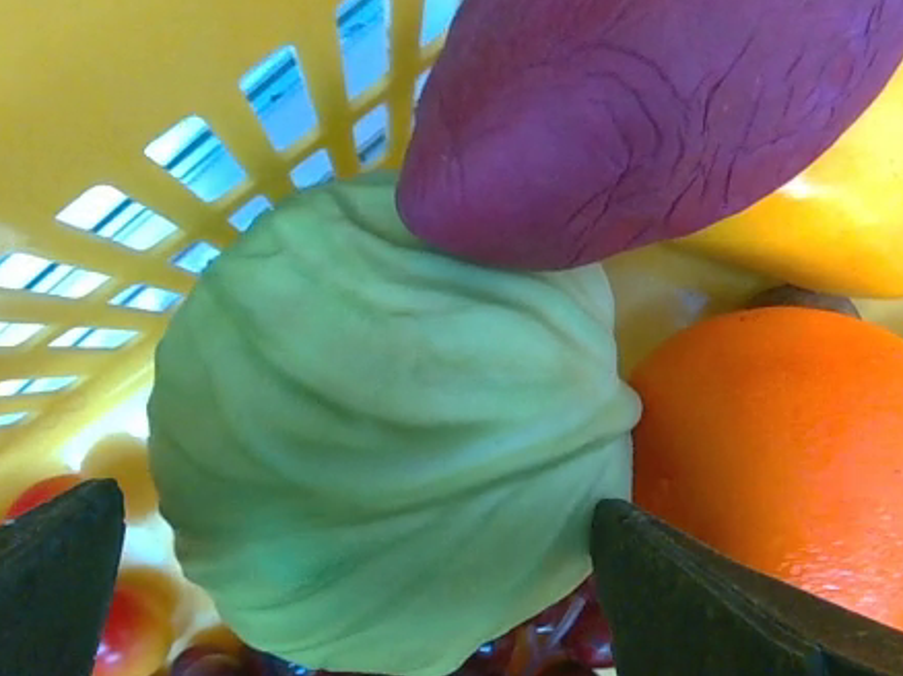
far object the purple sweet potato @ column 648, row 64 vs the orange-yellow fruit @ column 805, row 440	the orange-yellow fruit
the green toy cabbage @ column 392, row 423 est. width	0.080 m
